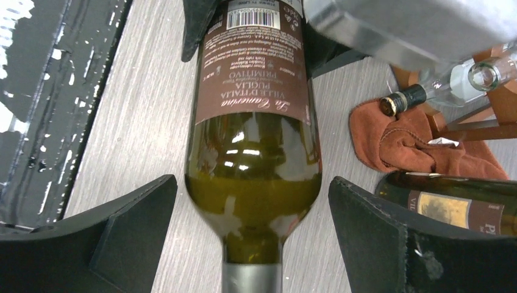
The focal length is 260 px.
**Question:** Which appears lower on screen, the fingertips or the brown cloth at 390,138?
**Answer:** the fingertips

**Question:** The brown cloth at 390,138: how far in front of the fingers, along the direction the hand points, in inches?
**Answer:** about 6.0 in

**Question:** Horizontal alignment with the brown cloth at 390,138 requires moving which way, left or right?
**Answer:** right

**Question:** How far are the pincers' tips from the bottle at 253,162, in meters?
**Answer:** about 0.040 m

